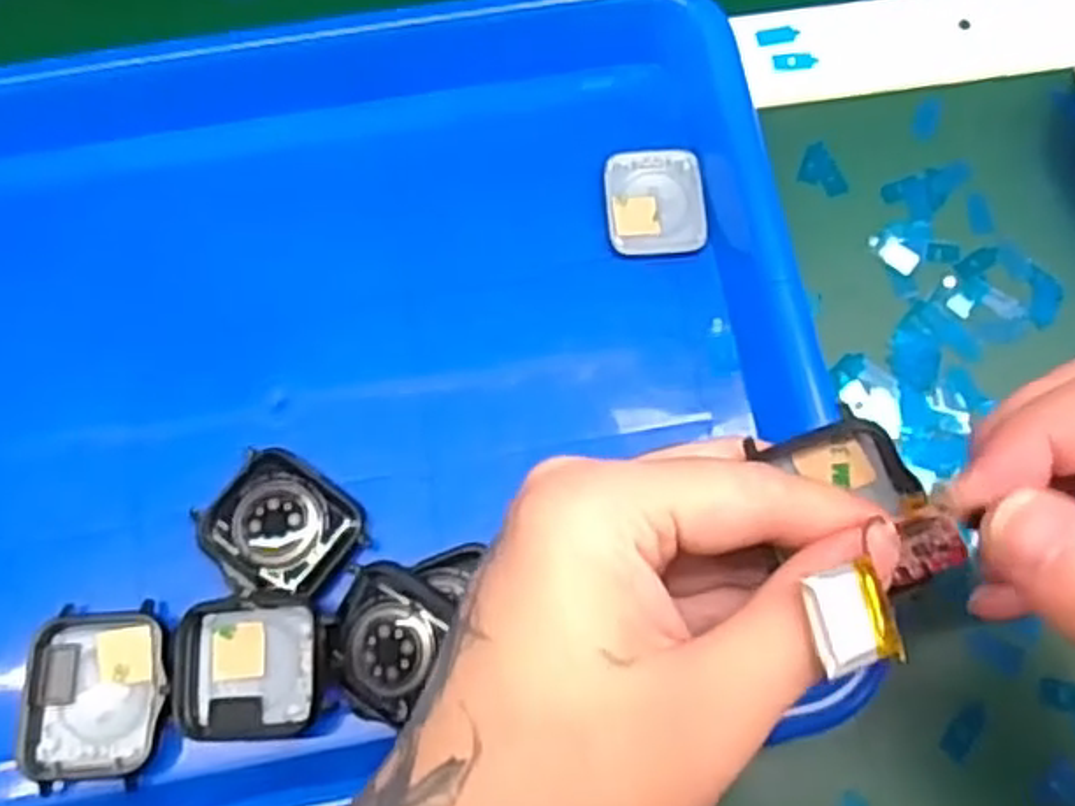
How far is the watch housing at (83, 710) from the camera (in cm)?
28.4
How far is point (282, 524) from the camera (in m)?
0.294
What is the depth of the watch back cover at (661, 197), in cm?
34.4
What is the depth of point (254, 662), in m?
0.275
